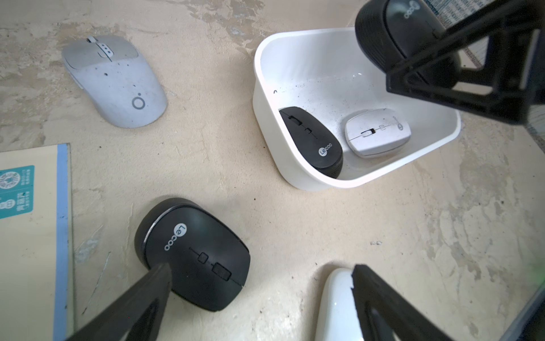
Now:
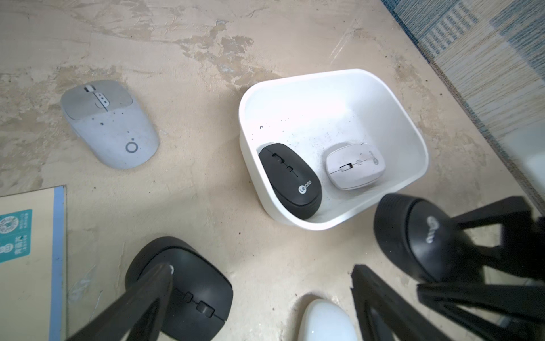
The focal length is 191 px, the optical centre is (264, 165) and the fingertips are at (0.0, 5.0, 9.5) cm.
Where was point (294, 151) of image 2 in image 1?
[312, 115]
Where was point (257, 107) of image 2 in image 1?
[273, 64]
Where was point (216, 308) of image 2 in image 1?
[233, 272]
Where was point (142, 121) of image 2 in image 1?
[149, 76]
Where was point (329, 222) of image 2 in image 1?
[354, 181]
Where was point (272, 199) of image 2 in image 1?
[294, 152]
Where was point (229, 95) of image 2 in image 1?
[240, 58]
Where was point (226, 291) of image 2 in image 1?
[243, 255]
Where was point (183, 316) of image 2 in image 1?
[198, 277]
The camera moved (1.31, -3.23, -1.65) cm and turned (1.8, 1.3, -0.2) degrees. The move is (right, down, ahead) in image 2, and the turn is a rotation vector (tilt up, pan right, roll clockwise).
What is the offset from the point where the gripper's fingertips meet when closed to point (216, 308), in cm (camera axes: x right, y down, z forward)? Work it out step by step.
Match in image 1: (233, 272)
Lens distortion: small, but non-square pixels can throw off triangulation
Depth by eye: about 16.5 cm
Right of the camera: about -4.1 cm
Down from the camera: about 11.6 cm
Offset = (right, down, depth) - fingertips = (-4.1, 11.6, 16.5) - (0.0, 5.0, 9.5) = (-4.1, 6.6, 7.0) cm
Between the fingers? no
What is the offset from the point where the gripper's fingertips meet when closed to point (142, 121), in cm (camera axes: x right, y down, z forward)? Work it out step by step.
Match in image 1: (149, 76)
Lens distortion: small
With the camera's turn undone = (149, 76) rotated by (-1.8, -1.3, 0.2) degrees = (145, 82)
Parallax in y = 82 - 121 = -39 px
Pixels from centre = 82 - 165 = -83 px
Depth = (focal length * move down - pixels from centre * move ahead) / parallax = (191 * (-3.23) - (-83) * (-1.65)) / (-39) = (-616.93 - 136.95) / (-39) = -753.88 / (-39) = 19.3 cm
Right of the camera: about -12.3 cm
Down from the camera: about -4.2 cm
Offset = (right, down, depth) - fingertips = (-12.3, -4.2, 19.3) - (0.0, 5.0, 9.5) = (-12.3, -9.2, 9.8) cm
Between the fingers? no
